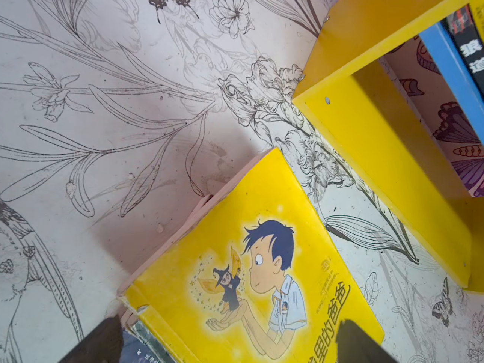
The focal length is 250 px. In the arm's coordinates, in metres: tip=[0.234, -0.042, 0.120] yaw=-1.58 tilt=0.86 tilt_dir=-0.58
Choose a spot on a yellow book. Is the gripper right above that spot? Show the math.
Yellow book: pixel (246, 292)
Going straight down, the gripper lands at: (165, 305)
Offset right in the image ~ 0.058 m
Offset up in the image ~ 0.002 m
Image right, in the arm's axes = (cos(yaw), sin(yaw)) = (cos(-1.58), sin(-1.58)) = (-0.009, -1.000)
Image up, in the arm's axes = (-sin(yaw), cos(yaw)) = (1.000, -0.009)
Move = offset right * image right + offset up * image up = 0.058 * (-0.009, -1.000) + 0.002 * (1.000, -0.009) = (0.001, -0.058) m
Target = tip + move = (0.234, -0.042) + (0.001, -0.058) = (0.235, -0.100) m
Distance to move = sqrt(0.001**2 + (-0.058)**2) = 0.058 m
Lined up (within 0.02 m)? 0.058 >= 0.02, so no
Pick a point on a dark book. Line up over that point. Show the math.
Dark book: pixel (461, 27)
Going straight down, the gripper lands at: (165, 305)
Offset right in the image ~ 0.189 m
Offset up in the image ~ 0.188 m
Image right, in the arm's axes = (cos(yaw), sin(yaw)) = (cos(-1.58), sin(-1.58)) = (-0.009, -1.000)
Image up, in the arm's axes = (-sin(yaw), cos(yaw)) = (1.000, -0.009)
Move = offset right * image right + offset up * image up = 0.189 * (-0.009, -1.000) + 0.188 * (1.000, -0.009) = (0.186, -0.191) m
Target = tip + move = (0.234, -0.042) + (0.186, -0.191) = (0.420, -0.233) m
Distance to move = sqrt(0.186**2 + (-0.191)**2) = 0.267 m
Lined up already (within 0.02 m)? 0.267 >= 0.02, so no
